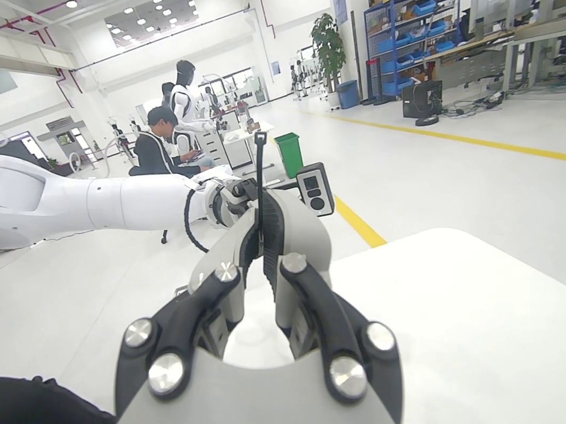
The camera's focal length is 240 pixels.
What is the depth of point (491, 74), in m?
3.319
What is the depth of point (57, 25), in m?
5.326
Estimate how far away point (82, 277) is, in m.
2.215
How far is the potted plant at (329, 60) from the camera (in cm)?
438.5
